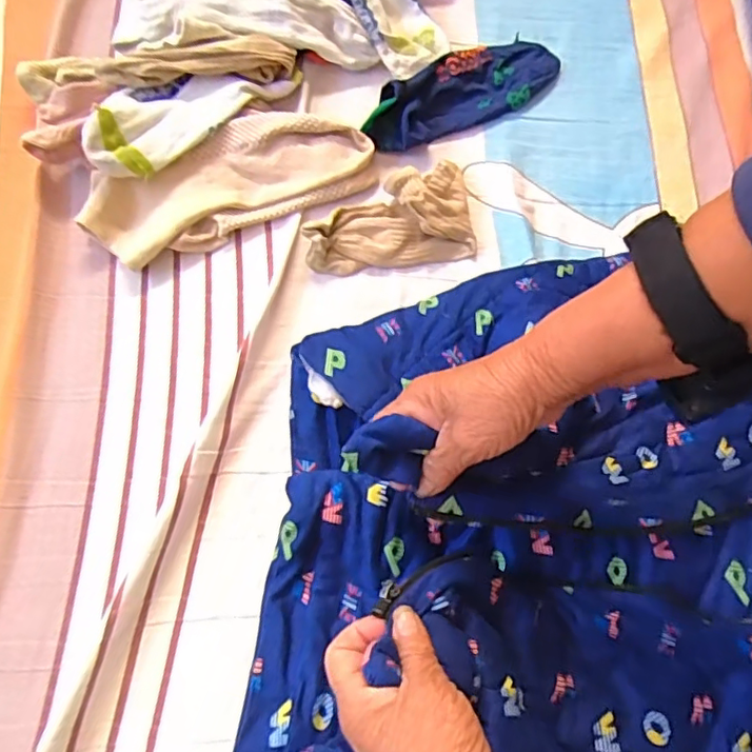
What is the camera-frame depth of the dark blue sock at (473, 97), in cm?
50.5
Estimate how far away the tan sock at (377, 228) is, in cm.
46.8
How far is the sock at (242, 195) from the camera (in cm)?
46.7
